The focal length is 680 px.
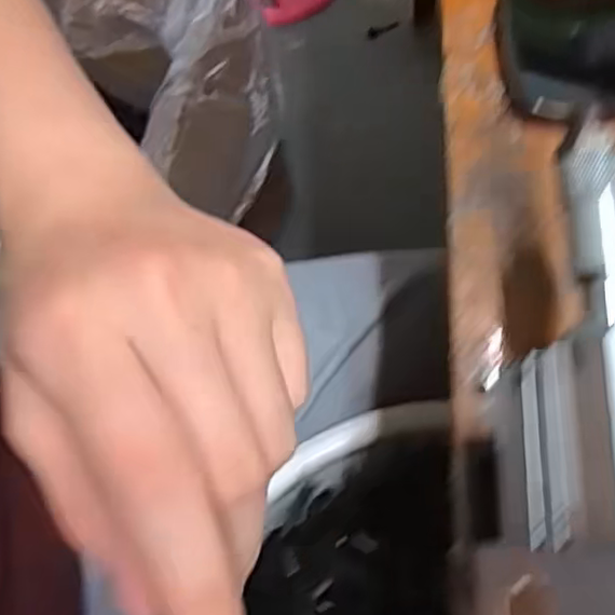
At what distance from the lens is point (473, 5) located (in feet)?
1.019

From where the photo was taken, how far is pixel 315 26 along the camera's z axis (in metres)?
1.230

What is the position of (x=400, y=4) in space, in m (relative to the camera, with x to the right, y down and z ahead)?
(0.172, -0.550, 1.185)

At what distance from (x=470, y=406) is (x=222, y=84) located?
1.665 feet

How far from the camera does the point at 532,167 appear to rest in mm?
288

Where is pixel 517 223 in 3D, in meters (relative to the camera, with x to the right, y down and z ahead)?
(0.090, -0.036, 0.281)

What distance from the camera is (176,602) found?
0.140m

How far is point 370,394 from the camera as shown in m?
0.441

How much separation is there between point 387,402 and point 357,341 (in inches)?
1.73

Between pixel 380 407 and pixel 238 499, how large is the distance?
291mm

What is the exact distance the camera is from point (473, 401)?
0.859 ft

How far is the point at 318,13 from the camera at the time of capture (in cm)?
122.7

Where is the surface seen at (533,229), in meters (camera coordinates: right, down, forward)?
(0.096, -0.033, 0.277)

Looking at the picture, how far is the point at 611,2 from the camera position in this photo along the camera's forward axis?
0.326m

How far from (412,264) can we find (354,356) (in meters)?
0.079

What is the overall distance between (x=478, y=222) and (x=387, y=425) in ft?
0.638

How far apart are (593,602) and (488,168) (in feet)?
0.637

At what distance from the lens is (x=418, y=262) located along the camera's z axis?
0.469 meters
